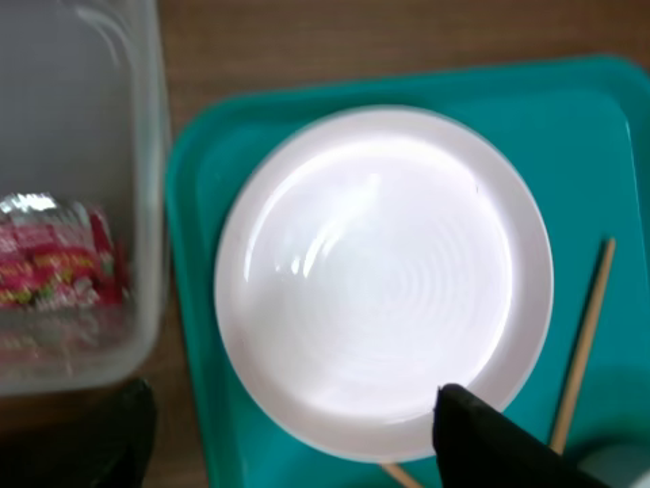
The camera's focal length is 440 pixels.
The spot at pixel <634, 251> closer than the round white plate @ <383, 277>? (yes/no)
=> No.
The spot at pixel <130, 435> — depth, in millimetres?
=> ~79 mm.
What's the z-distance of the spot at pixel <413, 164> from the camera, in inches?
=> ~9.7 in.
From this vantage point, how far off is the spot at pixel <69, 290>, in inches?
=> ~8.0 in.
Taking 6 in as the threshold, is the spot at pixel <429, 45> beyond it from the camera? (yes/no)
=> Yes.
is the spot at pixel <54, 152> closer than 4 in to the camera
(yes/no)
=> No.
